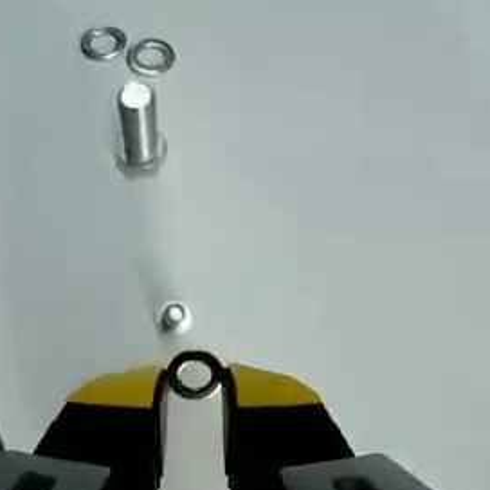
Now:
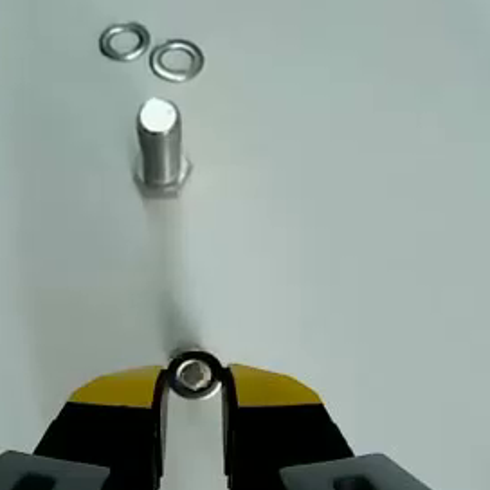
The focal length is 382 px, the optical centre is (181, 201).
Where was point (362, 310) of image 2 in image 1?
[337, 274]
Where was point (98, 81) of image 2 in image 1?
[79, 80]
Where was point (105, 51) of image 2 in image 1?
[85, 51]
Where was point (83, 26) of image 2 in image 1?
[64, 31]
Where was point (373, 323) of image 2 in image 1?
[348, 285]
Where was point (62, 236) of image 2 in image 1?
[52, 218]
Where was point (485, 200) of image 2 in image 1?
[451, 171]
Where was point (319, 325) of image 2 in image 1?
[296, 288]
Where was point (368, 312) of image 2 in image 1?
[342, 275]
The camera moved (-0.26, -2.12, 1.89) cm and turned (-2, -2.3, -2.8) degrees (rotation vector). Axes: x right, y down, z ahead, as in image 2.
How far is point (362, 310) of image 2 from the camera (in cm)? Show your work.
In image 1: (337, 274)
Lens distortion: too large to triangulate
Depth ≈ 19.6 cm
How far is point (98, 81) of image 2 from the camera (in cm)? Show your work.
In image 1: (79, 80)
Lens distortion: too large to triangulate
Depth ≈ 24.0 cm
